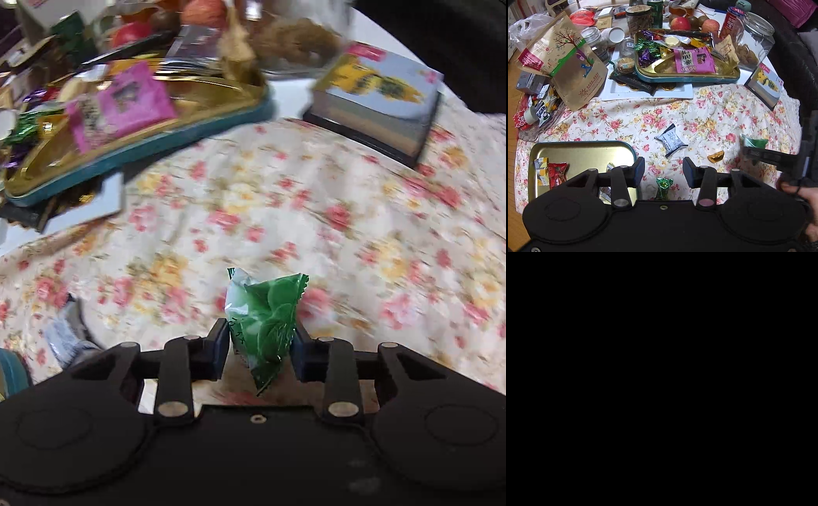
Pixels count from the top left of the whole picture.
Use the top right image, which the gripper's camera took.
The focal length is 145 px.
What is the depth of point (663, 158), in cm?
31.2
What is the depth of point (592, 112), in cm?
31.7
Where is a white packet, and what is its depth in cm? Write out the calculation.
Pixel: (670, 141)
Opposite edges: (664, 131), (676, 150)
Apparent span = √((676 − 664)² + (150 − 131)²) = 22 px
True span ≈ 4.9 cm
Depth = focal length × true span ÷ apparent span = 145 × 4.9 ÷ 22 = 32.3 cm
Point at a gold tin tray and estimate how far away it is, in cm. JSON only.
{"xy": [581, 151], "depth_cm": 30.4}
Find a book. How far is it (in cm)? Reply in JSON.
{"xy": [765, 85], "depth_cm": 35.8}
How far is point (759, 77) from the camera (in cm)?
37.1
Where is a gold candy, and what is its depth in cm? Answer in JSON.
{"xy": [716, 157], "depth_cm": 29.6}
